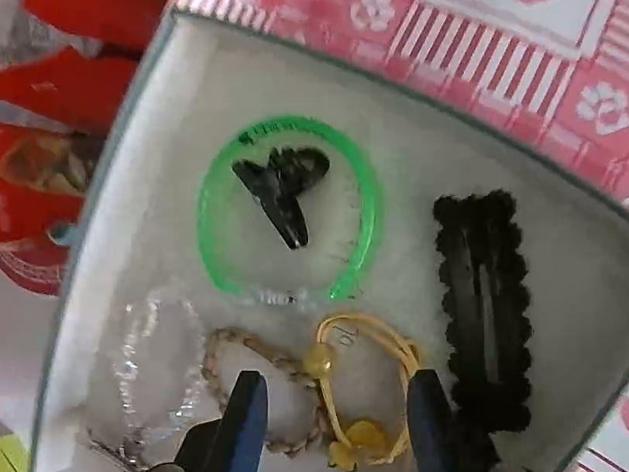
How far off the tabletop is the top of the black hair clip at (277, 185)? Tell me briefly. It reaches 2.0 centimetres.
